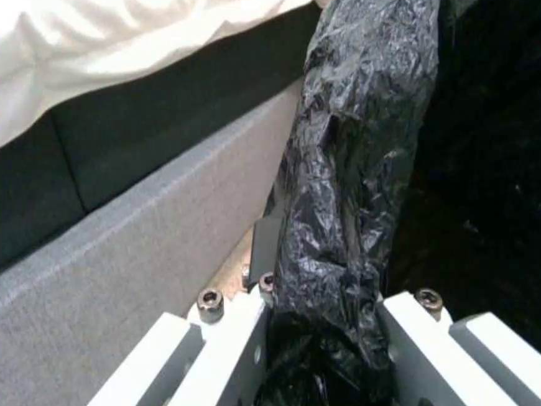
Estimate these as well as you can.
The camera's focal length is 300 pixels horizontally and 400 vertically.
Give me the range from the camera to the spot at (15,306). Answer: Around 0.301 metres
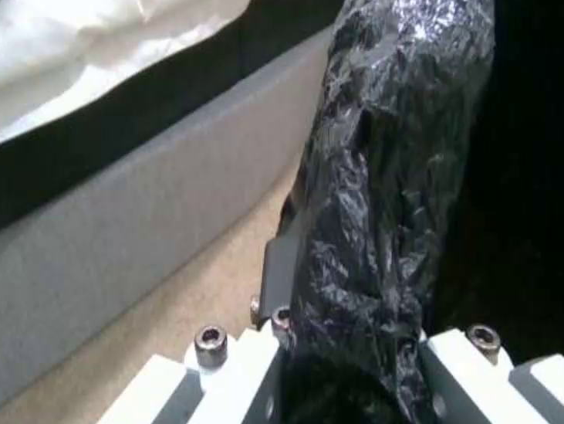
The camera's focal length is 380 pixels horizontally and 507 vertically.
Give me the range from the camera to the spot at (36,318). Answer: Around 0.435 metres
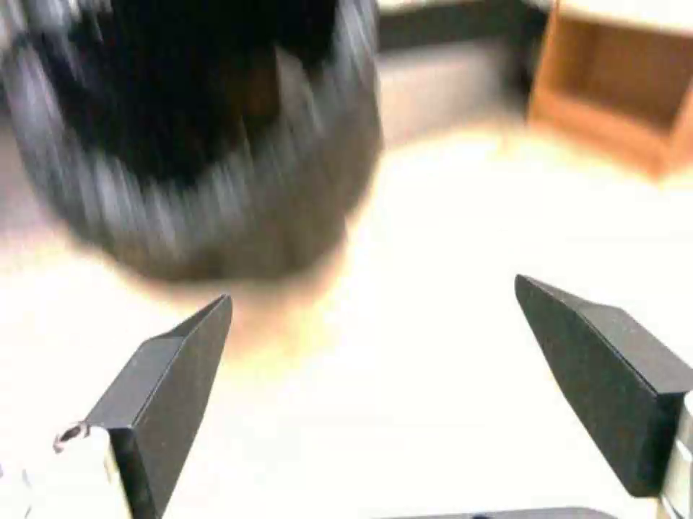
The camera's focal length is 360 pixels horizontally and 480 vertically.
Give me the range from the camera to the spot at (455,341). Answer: Around 0.532 metres
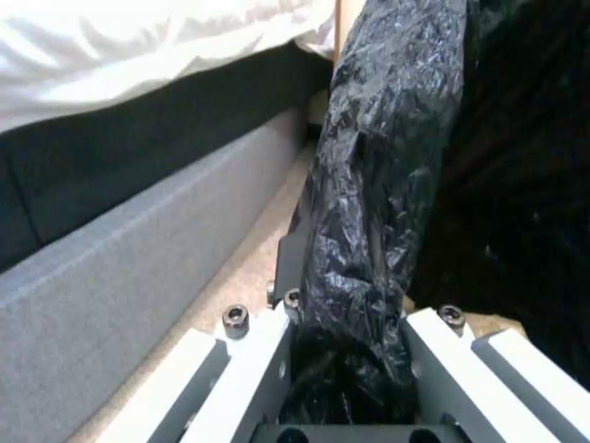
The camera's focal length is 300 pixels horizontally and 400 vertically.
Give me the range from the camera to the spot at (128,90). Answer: Around 0.354 metres
